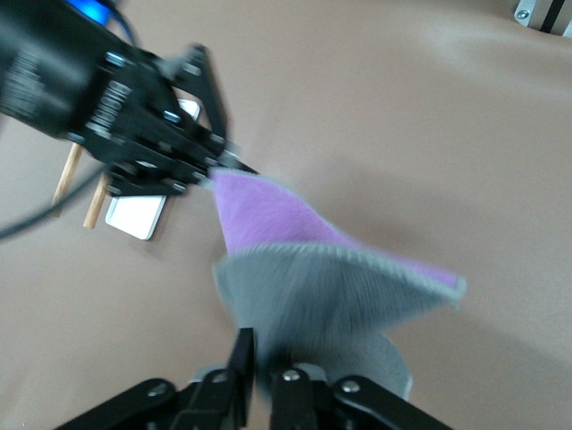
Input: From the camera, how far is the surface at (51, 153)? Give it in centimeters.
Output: 67.4 cm
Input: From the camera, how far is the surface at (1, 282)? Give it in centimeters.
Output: 67.4 cm
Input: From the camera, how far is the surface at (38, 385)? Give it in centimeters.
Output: 59.2 cm
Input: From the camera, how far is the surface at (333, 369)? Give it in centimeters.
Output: 15.4 cm
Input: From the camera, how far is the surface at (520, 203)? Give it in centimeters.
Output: 38.0 cm
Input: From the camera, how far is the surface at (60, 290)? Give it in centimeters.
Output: 61.1 cm
